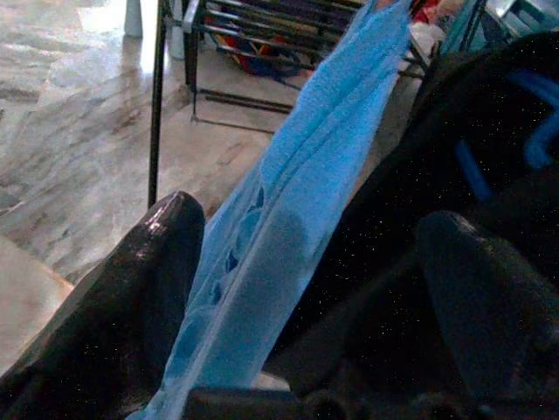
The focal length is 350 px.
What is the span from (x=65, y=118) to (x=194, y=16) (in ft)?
2.321

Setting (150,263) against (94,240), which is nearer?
(150,263)

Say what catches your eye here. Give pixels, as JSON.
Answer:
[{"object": "blue garment", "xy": [288, 209]}]

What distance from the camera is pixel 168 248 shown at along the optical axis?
73 millimetres

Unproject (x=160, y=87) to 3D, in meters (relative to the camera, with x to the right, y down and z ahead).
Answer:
(-0.223, -0.222, 0.662)

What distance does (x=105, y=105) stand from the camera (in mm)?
1203

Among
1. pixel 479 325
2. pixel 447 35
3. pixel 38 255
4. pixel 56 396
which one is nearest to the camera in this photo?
pixel 56 396

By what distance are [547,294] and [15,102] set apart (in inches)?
55.56

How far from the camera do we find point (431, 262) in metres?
0.097

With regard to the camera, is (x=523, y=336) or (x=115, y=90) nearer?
(x=523, y=336)

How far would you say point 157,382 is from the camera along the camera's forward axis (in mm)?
73

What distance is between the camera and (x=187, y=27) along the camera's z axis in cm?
63.7

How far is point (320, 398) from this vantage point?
0.052m

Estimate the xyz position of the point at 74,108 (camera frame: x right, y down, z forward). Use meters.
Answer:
(-0.672, -0.321, 1.159)

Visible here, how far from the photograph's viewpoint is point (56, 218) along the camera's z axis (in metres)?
0.886

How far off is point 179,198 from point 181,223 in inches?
0.40

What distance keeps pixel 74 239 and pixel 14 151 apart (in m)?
0.360

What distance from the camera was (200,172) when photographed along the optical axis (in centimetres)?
109.5
